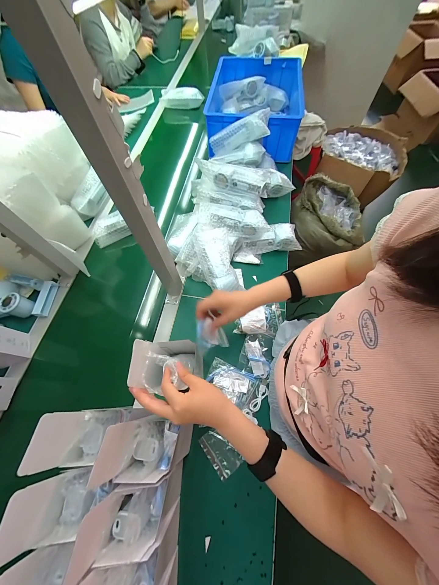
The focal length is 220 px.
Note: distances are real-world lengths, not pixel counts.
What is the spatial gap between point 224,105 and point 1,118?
76.4 cm

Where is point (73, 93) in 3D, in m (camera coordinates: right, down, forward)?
(-0.144, -0.197, 0.214)

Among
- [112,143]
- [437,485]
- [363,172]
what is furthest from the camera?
[363,172]

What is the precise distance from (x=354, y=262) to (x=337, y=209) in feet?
3.449

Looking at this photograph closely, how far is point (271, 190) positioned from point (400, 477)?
29.91 inches

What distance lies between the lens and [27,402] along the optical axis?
0.581 meters

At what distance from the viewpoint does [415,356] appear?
0.568 feet

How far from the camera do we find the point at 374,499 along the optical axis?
181 mm

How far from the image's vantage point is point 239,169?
0.626 metres

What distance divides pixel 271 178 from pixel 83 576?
923 mm

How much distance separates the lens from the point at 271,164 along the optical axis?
793 mm

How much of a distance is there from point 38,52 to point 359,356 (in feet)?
1.341

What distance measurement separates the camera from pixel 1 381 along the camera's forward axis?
0.498 meters

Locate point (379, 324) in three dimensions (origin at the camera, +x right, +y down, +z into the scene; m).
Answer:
(0.153, 0.031, 0.206)

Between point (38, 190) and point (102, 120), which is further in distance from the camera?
point (38, 190)

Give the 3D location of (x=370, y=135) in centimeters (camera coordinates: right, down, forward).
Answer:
(99.2, -103.2, 142.1)

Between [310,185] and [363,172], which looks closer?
[310,185]

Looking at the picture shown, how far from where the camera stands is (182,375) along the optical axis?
13.03 inches

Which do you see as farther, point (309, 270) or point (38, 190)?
point (38, 190)

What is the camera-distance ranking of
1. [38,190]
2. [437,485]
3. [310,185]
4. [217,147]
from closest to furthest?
[437,485], [38,190], [217,147], [310,185]

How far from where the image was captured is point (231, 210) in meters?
0.637

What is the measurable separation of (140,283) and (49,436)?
777mm

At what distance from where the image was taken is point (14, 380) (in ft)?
1.746
